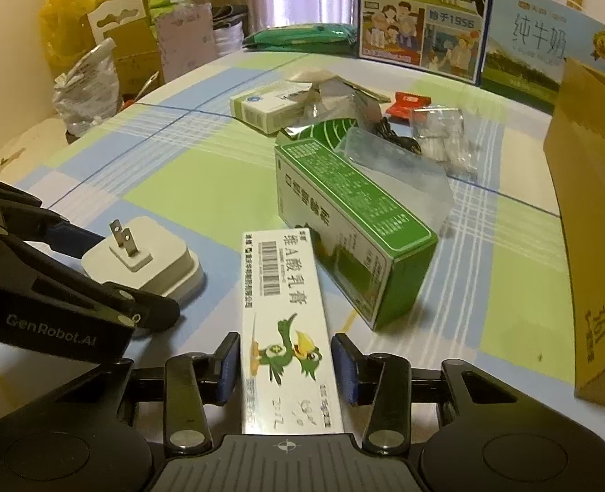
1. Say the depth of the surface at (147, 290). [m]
About 0.165 meters.
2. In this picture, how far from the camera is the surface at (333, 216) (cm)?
The surface at (333, 216) sits about 17.4 centimeters away.
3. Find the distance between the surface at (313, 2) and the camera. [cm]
About 129.1 centimeters from the camera.
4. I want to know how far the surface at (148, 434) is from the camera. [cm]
The surface at (148, 434) sits about 12.4 centimeters away.
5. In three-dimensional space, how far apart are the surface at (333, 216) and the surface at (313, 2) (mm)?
~1580 millimeters
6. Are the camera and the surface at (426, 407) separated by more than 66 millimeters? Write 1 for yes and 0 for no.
1
